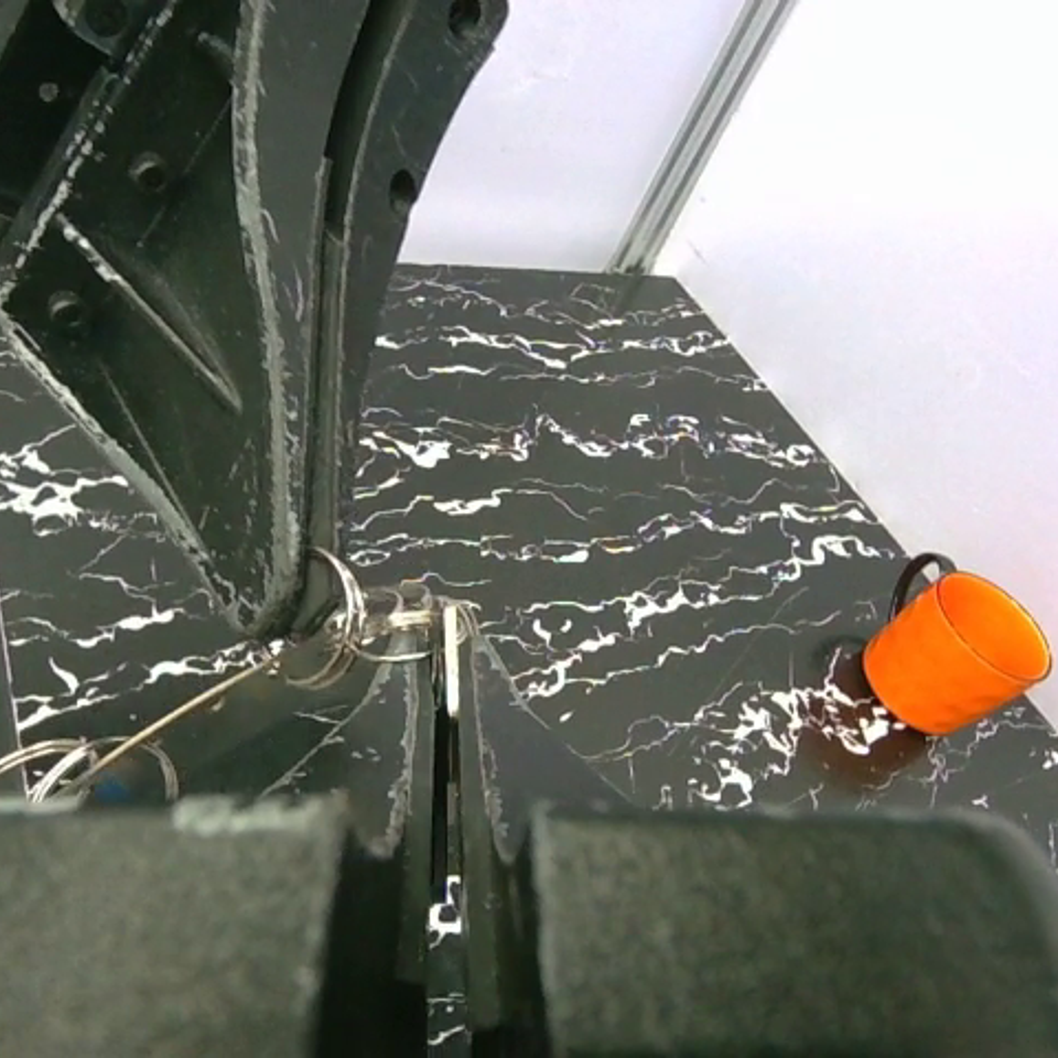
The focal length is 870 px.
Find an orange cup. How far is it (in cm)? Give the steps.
Position in the image: (959, 651)
Edges: (915, 728), (995, 586)
Span in pixels = sqrt((995 - 915)^2 + (728 - 586)^2) = 163 px
Actual span ≈ 11.4 cm
Distance = focal length * actual span / span in pixels = 870 * 11.4 / 163 = 60.8 cm
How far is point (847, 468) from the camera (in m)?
0.80
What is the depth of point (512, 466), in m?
0.65
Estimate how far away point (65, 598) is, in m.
0.46
